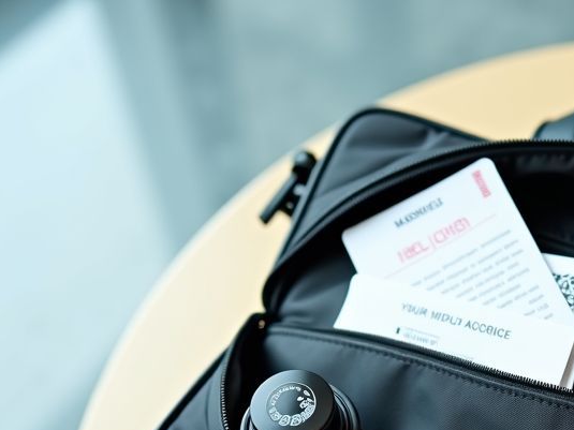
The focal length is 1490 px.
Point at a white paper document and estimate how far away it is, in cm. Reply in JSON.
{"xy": [459, 326], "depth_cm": 71.9}
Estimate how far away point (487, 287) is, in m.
0.730
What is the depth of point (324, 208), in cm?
75.8
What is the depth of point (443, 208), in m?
0.748
